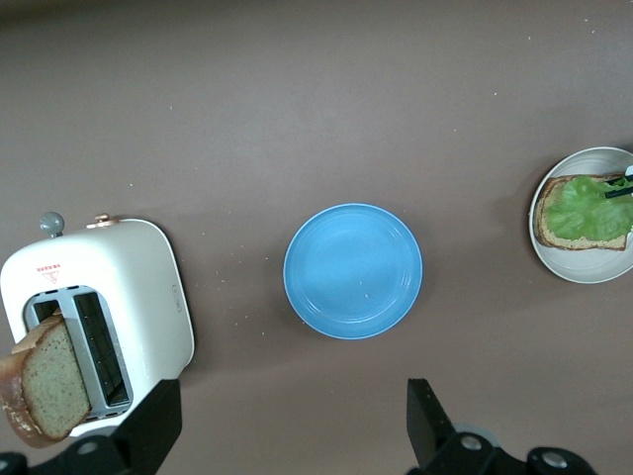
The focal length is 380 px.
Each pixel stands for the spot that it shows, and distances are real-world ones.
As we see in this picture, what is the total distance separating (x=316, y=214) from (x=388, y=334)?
0.217 metres

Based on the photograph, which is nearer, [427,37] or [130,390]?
[130,390]

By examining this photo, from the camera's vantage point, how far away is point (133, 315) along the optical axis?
40.5 centimetres

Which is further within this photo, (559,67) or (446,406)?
(446,406)

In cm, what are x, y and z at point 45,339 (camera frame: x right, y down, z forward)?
(-26.7, 9.6, 36.9)

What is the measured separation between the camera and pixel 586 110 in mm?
547

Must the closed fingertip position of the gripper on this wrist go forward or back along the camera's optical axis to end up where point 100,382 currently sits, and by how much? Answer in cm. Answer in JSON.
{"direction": "forward", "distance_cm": 25.0}

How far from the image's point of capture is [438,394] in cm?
60.3

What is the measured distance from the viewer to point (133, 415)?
0.394 feet

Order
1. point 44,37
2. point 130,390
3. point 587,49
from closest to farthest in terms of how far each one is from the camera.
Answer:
point 130,390 < point 44,37 < point 587,49

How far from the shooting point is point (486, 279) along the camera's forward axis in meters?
0.579

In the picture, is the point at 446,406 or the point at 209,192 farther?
the point at 446,406

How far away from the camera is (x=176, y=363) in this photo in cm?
48.8

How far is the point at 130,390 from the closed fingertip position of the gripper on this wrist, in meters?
0.329

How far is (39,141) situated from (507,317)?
72.4cm

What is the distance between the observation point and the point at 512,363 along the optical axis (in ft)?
1.972

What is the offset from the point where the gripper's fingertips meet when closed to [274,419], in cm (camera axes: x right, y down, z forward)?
(-6.0, 21.6, 43.3)

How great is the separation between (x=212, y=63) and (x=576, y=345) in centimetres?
69.0

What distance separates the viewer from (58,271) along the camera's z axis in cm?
38.6

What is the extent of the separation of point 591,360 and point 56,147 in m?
0.861

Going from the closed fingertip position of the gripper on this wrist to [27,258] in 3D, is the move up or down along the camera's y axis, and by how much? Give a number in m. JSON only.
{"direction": "up", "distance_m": 0.045}

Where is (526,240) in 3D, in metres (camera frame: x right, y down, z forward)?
(0.311, -0.001, 0.572)

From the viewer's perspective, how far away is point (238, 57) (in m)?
0.516

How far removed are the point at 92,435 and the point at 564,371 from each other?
69.3cm

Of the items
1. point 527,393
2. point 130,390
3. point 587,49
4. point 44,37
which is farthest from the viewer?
point 527,393

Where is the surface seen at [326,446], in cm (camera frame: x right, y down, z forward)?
(1.1, 32.8, 60.8)

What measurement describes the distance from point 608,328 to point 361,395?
40.4 cm
